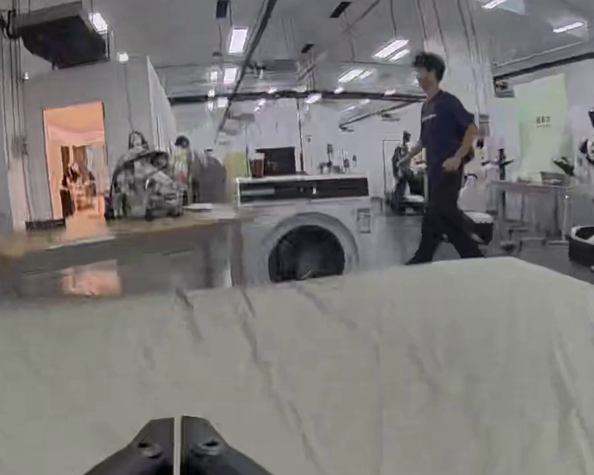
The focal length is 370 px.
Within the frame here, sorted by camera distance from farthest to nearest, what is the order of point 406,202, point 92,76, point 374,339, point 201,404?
point 406,202, point 92,76, point 374,339, point 201,404

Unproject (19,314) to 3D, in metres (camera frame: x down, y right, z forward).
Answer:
(0.187, -0.647, 0.699)

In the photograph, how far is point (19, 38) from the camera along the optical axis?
4028 mm

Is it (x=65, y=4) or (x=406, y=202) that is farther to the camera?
(x=406, y=202)

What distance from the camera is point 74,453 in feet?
1.063

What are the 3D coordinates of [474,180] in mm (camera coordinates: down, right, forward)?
(-701, 2283, 4493)

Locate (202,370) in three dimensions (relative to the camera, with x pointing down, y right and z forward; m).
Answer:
(0.214, -0.143, 0.562)

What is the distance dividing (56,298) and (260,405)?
0.725 m

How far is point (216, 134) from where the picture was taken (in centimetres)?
787.5

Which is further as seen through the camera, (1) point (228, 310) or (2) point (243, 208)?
(2) point (243, 208)

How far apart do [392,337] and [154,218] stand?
924 millimetres

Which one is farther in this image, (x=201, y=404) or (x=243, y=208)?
(x=243, y=208)

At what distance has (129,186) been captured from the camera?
1.238 meters

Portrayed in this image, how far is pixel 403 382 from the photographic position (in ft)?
1.789

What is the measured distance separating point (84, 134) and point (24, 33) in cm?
228.5

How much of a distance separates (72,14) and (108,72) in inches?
64.32

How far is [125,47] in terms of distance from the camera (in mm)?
7395

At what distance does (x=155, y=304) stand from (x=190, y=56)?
834.7 cm

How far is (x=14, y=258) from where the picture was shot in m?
0.737

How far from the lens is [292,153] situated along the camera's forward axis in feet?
26.718

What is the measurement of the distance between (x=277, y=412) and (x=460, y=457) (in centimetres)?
24.5

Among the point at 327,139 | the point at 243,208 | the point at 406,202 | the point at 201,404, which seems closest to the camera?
the point at 201,404

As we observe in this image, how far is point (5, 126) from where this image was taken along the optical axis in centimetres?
454.1
